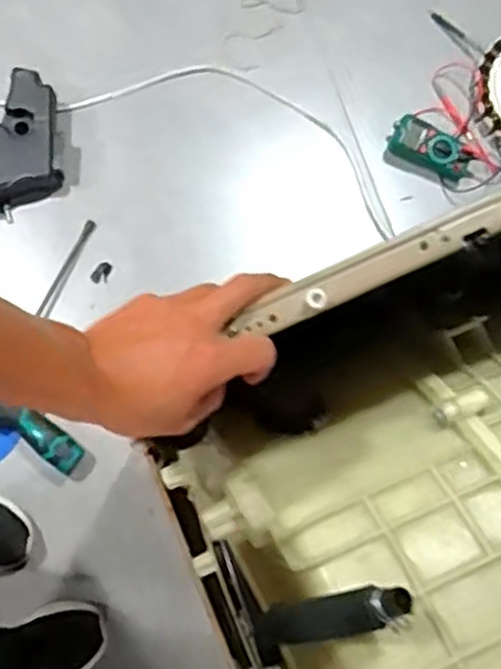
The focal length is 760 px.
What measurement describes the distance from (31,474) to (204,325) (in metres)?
0.85

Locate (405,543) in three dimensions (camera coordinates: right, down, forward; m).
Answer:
(0.100, 0.135, 0.517)

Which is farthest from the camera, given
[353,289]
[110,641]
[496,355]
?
[110,641]

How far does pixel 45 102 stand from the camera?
1.24 m

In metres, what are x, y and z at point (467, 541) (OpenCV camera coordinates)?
(0.139, 0.133, 0.519)

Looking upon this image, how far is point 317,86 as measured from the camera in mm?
1344

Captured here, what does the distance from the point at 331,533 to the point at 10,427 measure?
78.8 centimetres

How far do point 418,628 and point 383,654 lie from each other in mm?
27

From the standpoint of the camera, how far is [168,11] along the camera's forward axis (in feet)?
4.42

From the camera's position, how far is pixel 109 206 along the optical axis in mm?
1309

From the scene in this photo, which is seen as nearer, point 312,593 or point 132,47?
point 312,593

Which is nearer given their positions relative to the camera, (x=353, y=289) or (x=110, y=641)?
(x=353, y=289)

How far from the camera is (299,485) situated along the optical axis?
1.842 feet

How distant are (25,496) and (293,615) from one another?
2.602 ft

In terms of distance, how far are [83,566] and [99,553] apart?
0.108ft

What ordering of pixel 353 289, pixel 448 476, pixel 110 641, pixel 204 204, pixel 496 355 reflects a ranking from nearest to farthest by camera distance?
pixel 353 289 < pixel 448 476 < pixel 496 355 < pixel 110 641 < pixel 204 204

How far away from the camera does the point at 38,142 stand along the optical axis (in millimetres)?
1235

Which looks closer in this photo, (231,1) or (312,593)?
(312,593)

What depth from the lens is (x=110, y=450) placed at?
1187 mm

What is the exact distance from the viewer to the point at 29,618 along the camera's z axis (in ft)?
3.78

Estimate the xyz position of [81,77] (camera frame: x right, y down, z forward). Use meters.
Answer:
(-0.305, -0.466, 1.333)

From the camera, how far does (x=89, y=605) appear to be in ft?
3.83

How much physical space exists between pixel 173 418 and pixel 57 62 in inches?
43.01
